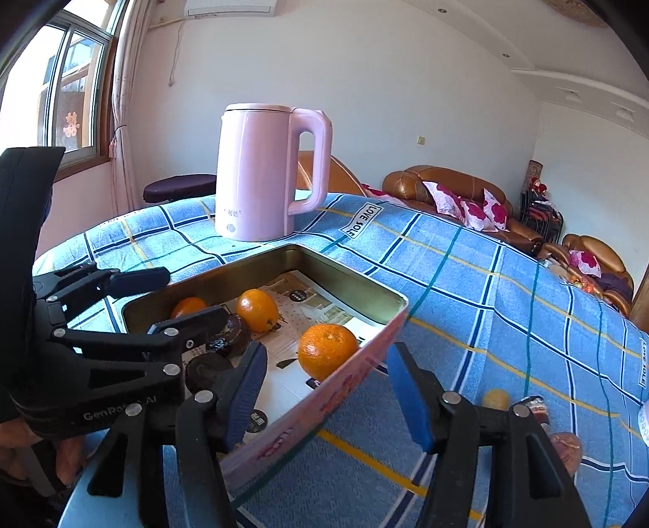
Question: Work out how far the spot at pixel 132,397 is from the spot at pixel 436,317. (in inches)
Answer: ~11.0 in

Question: which one is more distant the spot at pixel 443,272 or the spot at pixel 436,317
Answer: The spot at pixel 443,272, by depth.

Question: For this image, determine the depth of the spot at pixel 391,250. (in inches)
Answer: Close to 14.7 in.

Question: Is it the spot at pixel 528,283 or the spot at pixel 436,115 that's farther from the camera?
Answer: The spot at pixel 436,115, by depth.

Question: Give me the range from the camera to the spot at pixel 445,377. (in inches)
Answer: The camera is 7.3 in from the spot at pixel 445,377.

Question: I need to know if the spot at pixel 132,397 is closer than 6 in to the camera.
Answer: Yes

